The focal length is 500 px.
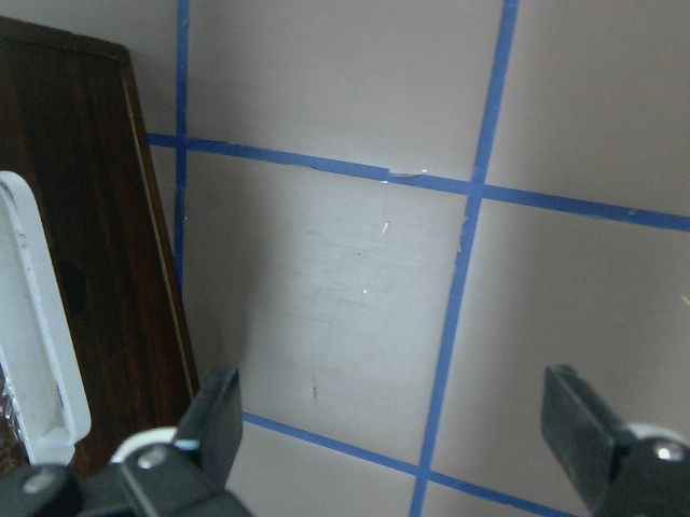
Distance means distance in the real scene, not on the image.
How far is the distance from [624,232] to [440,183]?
12.4 cm

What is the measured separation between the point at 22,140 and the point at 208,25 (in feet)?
0.514

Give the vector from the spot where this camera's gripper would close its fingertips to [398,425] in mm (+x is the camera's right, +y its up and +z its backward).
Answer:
(25, -100, -255)

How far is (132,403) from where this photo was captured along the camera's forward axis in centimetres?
38.1

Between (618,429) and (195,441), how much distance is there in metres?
0.092

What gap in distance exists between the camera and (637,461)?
98mm

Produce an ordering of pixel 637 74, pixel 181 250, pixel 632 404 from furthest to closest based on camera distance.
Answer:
pixel 181 250 > pixel 632 404 > pixel 637 74

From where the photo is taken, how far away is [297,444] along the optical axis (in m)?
0.449

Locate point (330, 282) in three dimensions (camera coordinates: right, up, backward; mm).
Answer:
(-19, -21, -401)

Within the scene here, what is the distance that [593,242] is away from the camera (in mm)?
337

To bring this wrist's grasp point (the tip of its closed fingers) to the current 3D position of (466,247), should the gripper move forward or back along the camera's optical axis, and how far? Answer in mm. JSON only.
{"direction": "forward", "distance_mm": 203}

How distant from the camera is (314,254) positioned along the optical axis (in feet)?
1.309

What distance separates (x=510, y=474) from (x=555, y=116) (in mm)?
270

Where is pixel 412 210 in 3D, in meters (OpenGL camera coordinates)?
(0.043, 0.033, -0.367)

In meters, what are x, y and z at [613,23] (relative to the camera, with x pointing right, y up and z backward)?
(0.158, 0.142, -0.304)

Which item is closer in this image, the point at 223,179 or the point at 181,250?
the point at 223,179

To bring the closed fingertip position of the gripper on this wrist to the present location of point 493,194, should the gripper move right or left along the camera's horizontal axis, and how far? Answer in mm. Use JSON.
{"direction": "right", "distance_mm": 85}

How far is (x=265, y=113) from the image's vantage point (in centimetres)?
38.2

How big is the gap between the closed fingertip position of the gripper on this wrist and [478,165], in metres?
0.226

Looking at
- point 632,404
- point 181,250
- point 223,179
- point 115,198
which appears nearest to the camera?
point 632,404

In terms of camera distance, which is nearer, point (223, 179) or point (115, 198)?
point (115, 198)

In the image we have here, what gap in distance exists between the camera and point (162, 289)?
419 mm

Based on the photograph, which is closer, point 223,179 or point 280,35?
point 280,35

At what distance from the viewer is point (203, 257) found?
0.429m

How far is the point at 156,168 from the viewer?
1.372 ft

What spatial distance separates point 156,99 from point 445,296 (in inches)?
10.87

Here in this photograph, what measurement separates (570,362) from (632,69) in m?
0.198
